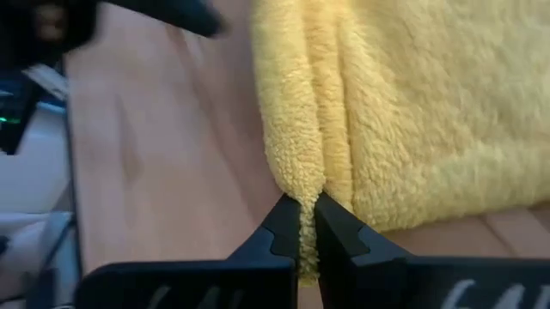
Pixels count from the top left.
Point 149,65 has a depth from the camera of 24.4 centimetres.
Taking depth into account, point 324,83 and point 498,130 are 6.2 centimetres apart.
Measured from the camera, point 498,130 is 8.9 centimetres away.
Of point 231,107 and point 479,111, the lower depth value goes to point 479,111.
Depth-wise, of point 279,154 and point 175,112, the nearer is point 279,154.
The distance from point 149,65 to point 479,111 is 24.4 centimetres.
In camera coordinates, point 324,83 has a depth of 11.5 centimetres.
